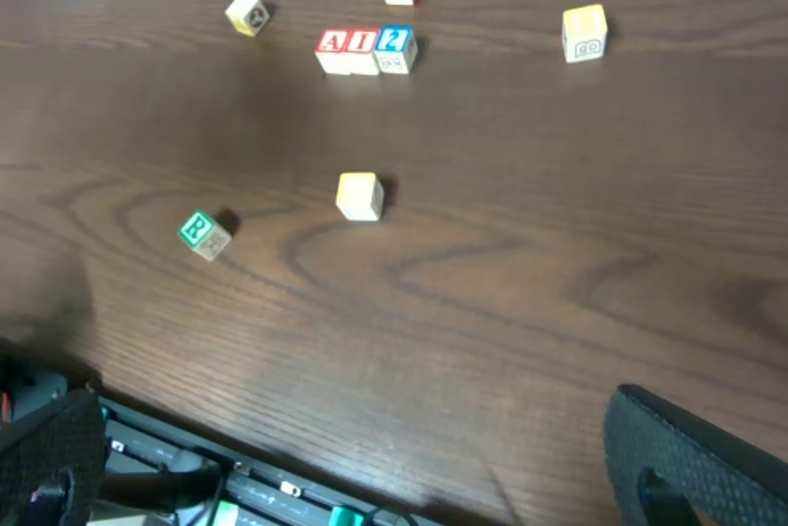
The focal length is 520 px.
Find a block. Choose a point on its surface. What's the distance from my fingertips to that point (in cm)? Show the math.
Where the fingertips would meet: pixel (345, 426), depth: about 9.5 cm
Block: pixel (585, 30), depth: about 41.4 cm
Ahead = object depth - fingertip depth = 41.4 - 9.5 = 31.9 cm
Right of the fingertips: about 19.3 cm
Down from the fingertips: about -20.2 cm
Straight-line distance = sqrt(ahead^2 + right^2 + down^2) = sqrt(31.9^2 + 19.3^2 + (-20.2)^2) = 42.4 cm
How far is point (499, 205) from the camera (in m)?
0.409
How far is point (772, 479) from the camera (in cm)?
6.2
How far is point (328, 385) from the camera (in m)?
0.396
